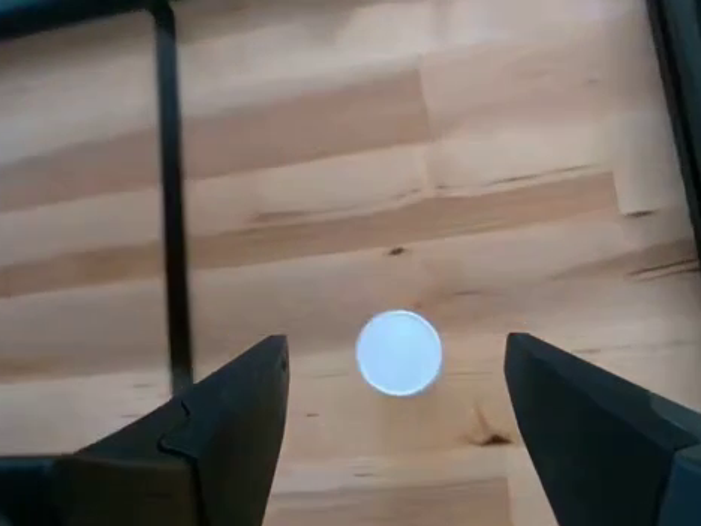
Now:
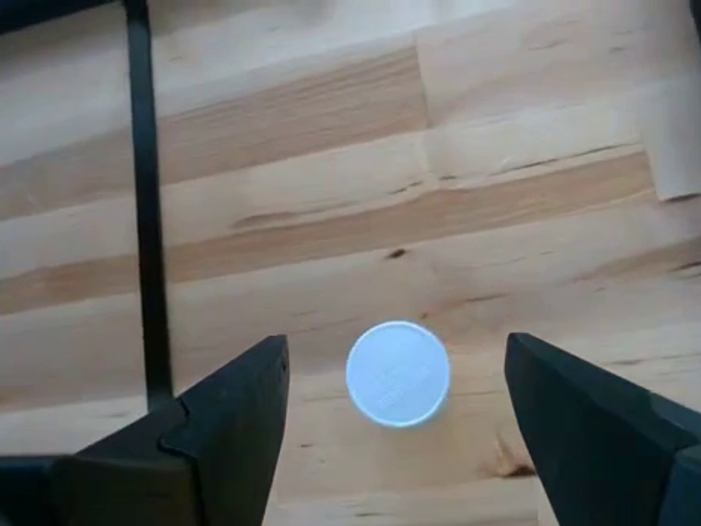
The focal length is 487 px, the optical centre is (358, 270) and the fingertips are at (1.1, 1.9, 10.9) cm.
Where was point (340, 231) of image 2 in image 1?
[347, 230]
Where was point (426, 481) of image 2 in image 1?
[415, 447]
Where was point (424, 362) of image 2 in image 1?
[419, 345]
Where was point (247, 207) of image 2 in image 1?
[264, 204]
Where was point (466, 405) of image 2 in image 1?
[453, 382]
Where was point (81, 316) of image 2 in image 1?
[109, 297]
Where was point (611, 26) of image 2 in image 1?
[588, 61]
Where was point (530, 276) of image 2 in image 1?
[511, 275]
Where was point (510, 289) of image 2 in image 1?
[493, 286]
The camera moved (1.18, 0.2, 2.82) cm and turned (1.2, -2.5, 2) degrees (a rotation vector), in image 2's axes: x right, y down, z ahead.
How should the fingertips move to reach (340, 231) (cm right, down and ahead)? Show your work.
In image 1: (347, 230)
Lens distortion: small
Without the rotation = (347, 230) rotated by (-1.2, 2.5, -2) degrees = (367, 240)
Disparity in x = 367 - 340 = 27 px
Pixels from centre = 367 - 358 = 9 px
Depth = (focal length × move right - pixels from centre × move ahead) / disparity = (487 × 1.18 - 9 × 2.82) / 27 = (574.66 - 25.38) / 27 = 549.28 / 27 = 20.3 cm
Right of the camera = (x - centre x) × depth / focal length = (340 - 358) × 20.3 / 487 = -0.8 cm
Down from the camera = (y - centre y) × depth / focal length = (231 - 270) × 20.3 / 487 = -1.6 cm
Offset = (right, down, depth) - fingertips = (-0.8, -1.6, 20.3) - (1.1, 1.9, 10.9) = (-1.9, -3.5, 9.4) cm
Would the fingertips close on that exact spot? no
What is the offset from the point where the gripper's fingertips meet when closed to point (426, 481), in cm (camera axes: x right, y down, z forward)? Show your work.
In image 1: (415, 447)
Lens distortion: small
Without the rotation = (415, 447) rotated by (-1.2, 2.5, -2) degrees = (444, 457)
Disparity in y = 457 - 481 = -24 px
Pixels from centre = 457 - 270 = 187 px
Depth = (focal length × move down - pixels from centre × move ahead) / disparity = (487 × 0.2 - 187 × 2.82) / (-24) = (97.4 - 527.34) / (-24) = -429.94 / (-24) = 17.9 cm
Right of the camera = (x - centre x) × depth / focal length = (426 - 358) × 17.9 / 487 = 2.5 cm
Down from the camera = (y - centre y) × depth / focal length = (481 - 270) × 17.9 / 487 = 7.8 cm
Offset = (right, down, depth) - fingertips = (2.5, 7.8, 17.9) - (1.1, 1.9, 10.9) = (1.4, 5.9, 7.0) cm
Would the fingertips close on that exact spot? no
